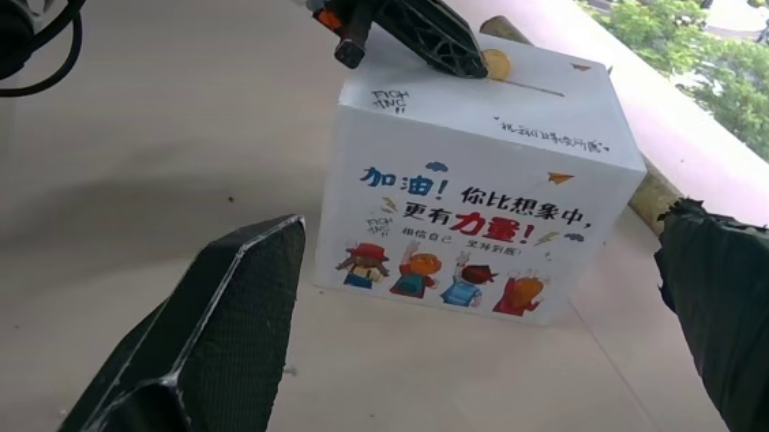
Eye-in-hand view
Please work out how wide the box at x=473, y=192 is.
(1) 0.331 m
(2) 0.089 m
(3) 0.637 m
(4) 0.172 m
(4) 0.172 m
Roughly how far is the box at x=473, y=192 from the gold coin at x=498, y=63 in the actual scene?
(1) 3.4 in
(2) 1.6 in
(1) 3.4 in
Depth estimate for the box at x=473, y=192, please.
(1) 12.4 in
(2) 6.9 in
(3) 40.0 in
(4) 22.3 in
(1) 12.4 in
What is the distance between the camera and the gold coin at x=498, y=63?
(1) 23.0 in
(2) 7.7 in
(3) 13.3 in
(3) 13.3 in
